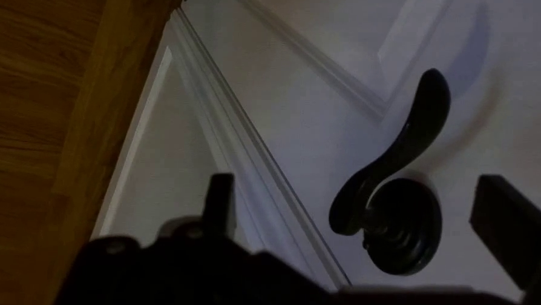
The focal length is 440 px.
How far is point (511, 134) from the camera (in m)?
0.256
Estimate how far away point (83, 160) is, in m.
1.192
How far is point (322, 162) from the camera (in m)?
0.408
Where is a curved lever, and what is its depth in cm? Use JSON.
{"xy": [431, 105], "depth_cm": 23.5}
